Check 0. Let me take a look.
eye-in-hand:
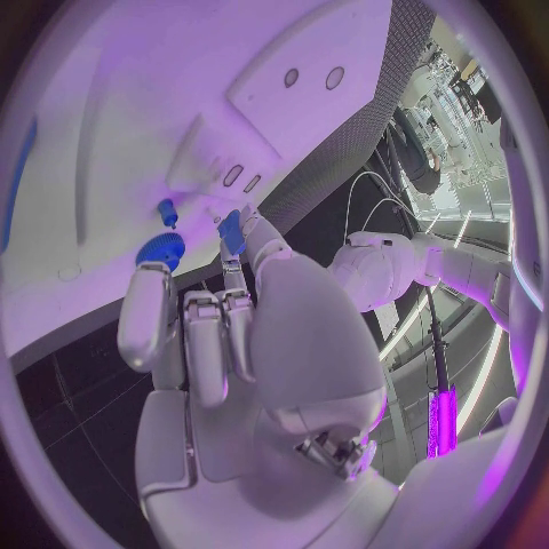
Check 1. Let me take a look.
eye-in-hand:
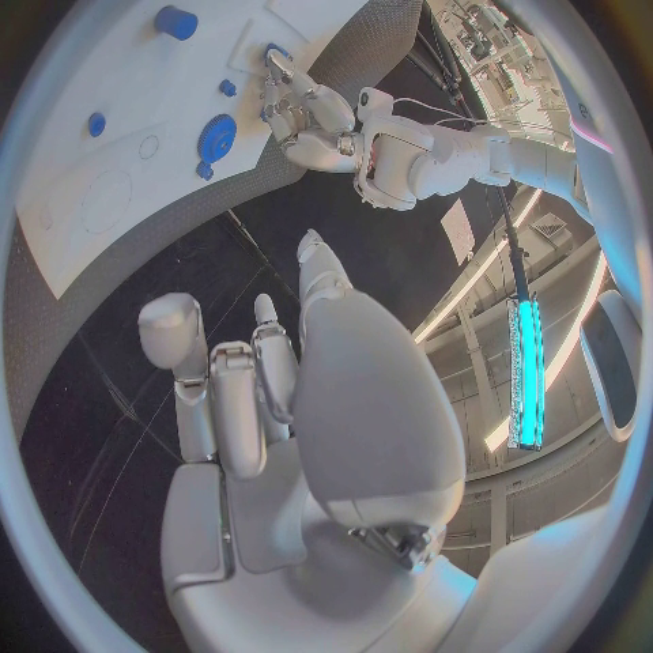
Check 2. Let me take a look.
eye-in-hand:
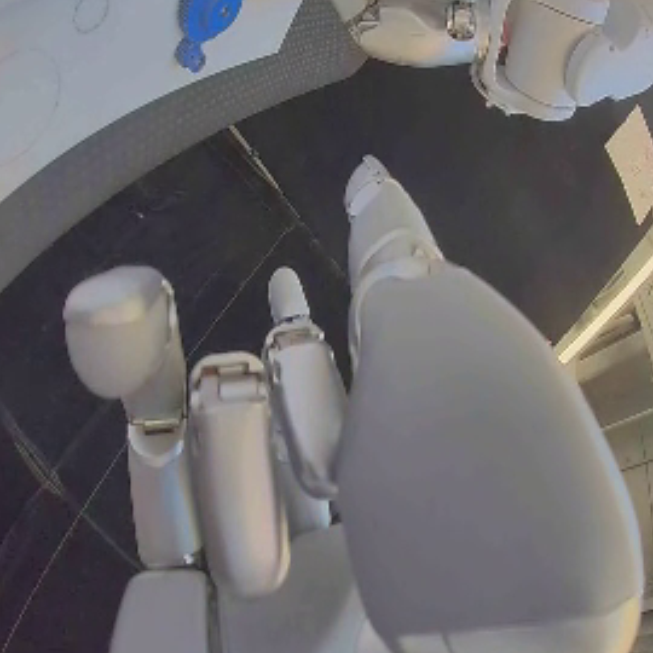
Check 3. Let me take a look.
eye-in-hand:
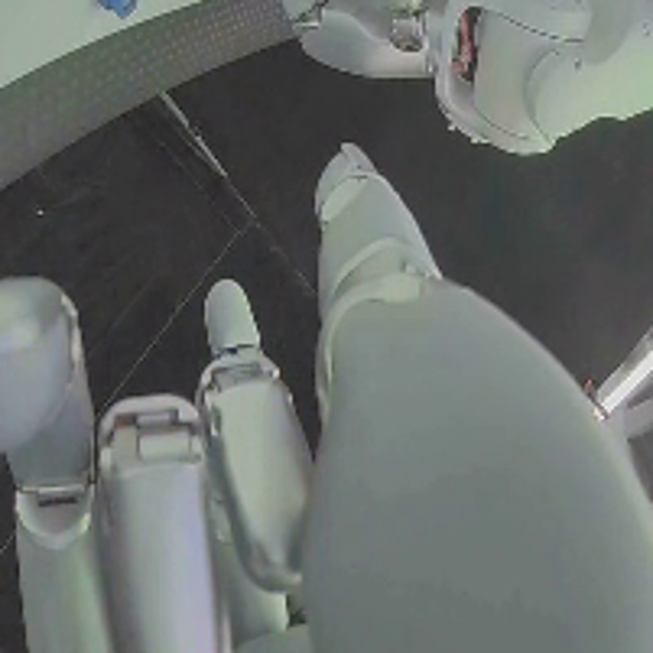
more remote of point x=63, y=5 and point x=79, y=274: point x=79, y=274
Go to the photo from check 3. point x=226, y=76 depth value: 970 mm
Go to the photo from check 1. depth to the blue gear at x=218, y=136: 174 mm
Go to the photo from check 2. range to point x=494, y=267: 986 mm
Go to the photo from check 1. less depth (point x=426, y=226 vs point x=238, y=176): point x=238, y=176
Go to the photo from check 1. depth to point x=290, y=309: 1079 mm
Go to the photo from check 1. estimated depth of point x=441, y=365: 2505 mm
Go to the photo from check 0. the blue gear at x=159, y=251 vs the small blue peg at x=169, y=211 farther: the blue gear
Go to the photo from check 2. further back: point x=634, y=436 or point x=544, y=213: point x=634, y=436
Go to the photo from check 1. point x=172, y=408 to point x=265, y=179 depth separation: 97 mm
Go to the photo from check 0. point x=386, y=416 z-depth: 1591 mm
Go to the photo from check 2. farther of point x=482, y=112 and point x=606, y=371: point x=606, y=371
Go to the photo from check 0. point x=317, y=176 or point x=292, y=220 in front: point x=317, y=176
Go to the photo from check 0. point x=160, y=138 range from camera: 66 mm
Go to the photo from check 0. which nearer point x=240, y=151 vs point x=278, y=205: point x=240, y=151
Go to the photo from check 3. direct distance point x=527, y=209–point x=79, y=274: 1002 mm
